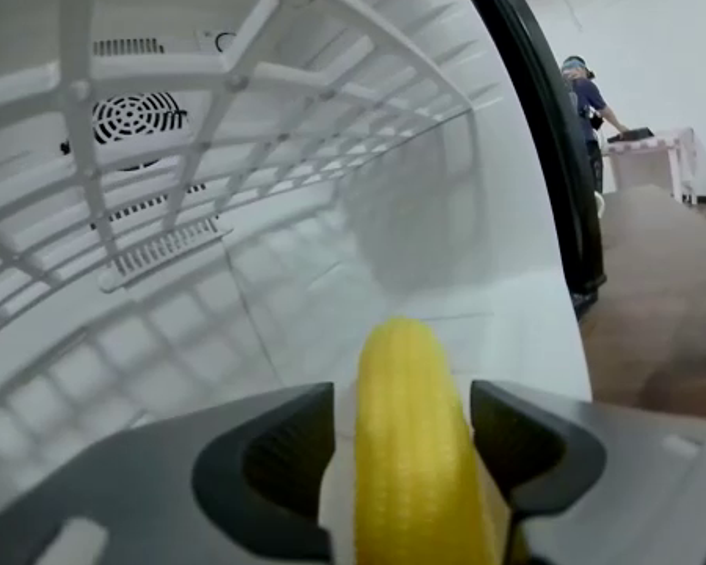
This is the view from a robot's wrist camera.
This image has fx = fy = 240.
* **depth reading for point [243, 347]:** 18.3 centimetres
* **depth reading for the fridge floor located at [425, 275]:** 25.0 centimetres
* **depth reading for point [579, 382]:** 9.0 centimetres
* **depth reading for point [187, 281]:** 16.3 centimetres
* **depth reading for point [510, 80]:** 12.1 centimetres
